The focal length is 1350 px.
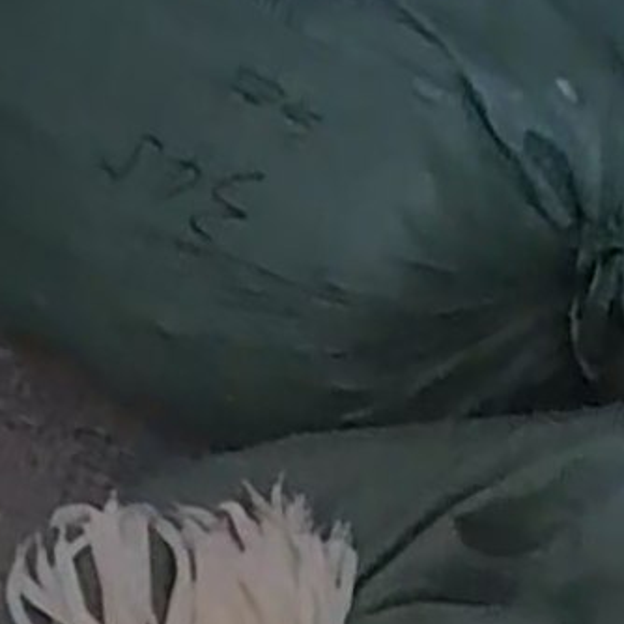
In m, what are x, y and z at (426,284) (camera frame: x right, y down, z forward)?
(0.083, -0.019, 0.970)

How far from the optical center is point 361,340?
992 mm

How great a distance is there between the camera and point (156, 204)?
1.045 metres

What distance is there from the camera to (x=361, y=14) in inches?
39.85

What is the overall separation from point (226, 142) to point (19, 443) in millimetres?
390

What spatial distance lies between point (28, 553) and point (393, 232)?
392mm

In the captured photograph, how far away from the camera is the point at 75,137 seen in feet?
3.685

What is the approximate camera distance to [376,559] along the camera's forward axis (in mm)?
746

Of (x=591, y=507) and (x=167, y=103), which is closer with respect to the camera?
(x=591, y=507)

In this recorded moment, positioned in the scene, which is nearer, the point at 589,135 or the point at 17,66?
the point at 589,135

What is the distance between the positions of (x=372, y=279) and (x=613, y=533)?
0.280 m

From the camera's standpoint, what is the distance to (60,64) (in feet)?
3.812

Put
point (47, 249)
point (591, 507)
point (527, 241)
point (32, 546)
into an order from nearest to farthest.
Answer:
point (32, 546) < point (591, 507) < point (527, 241) < point (47, 249)

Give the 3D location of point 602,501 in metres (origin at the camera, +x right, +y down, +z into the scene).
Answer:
(0.167, 0.109, 0.773)

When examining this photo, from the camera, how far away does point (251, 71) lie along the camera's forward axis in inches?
41.19

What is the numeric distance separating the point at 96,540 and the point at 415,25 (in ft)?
1.678

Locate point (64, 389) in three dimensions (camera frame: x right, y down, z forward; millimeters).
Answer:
(-223, 70, 1211)

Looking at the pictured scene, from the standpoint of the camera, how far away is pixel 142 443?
117.2 centimetres

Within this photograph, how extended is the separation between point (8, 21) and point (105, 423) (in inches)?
14.48

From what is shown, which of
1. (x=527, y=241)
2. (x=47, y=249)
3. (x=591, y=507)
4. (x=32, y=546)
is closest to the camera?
(x=32, y=546)

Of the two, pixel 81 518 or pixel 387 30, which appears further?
pixel 387 30

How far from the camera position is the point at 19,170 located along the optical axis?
1.174 metres
